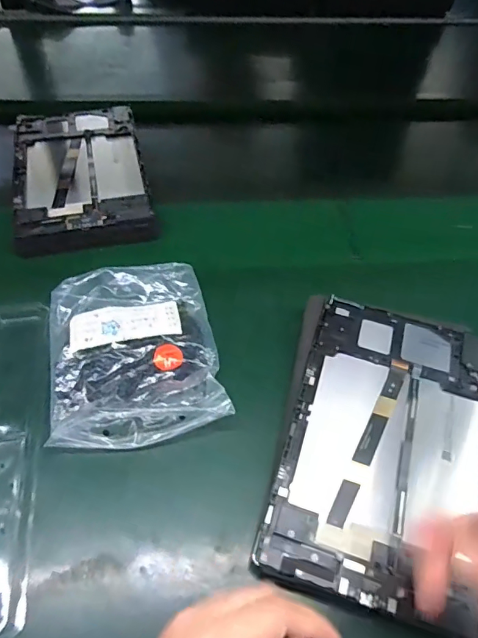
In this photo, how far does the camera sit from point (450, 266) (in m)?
0.504

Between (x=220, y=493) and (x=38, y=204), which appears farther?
(x=38, y=204)

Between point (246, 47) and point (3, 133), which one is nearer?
point (3, 133)

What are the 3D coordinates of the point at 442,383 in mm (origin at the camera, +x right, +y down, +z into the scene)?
(170, 54, 385)

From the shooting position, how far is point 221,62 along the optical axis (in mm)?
1061

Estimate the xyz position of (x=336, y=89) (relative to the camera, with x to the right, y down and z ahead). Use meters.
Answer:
(0.219, -0.519, 1.049)

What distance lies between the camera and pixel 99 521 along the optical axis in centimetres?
33.3

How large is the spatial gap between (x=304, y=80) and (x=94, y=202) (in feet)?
2.495

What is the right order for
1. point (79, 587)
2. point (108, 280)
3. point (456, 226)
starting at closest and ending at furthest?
point (79, 587) → point (108, 280) → point (456, 226)

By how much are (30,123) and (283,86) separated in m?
0.673

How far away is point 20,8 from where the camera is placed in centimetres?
88.5

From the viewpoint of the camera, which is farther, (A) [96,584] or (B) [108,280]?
(B) [108,280]

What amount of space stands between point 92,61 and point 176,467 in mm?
981

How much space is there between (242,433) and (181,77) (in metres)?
0.976

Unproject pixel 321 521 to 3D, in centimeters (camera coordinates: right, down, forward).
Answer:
(5.7, 14.0, 31.4)

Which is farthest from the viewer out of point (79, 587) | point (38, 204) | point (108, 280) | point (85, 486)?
point (38, 204)

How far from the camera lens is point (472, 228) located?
0.570 meters

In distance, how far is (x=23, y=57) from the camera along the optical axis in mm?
950

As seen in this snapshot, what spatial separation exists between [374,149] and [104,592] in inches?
41.87

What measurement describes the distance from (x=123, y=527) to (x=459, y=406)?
0.280 meters

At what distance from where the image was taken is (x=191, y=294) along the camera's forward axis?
1.451 ft

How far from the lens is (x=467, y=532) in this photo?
0.228 m

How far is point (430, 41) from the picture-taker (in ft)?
3.058
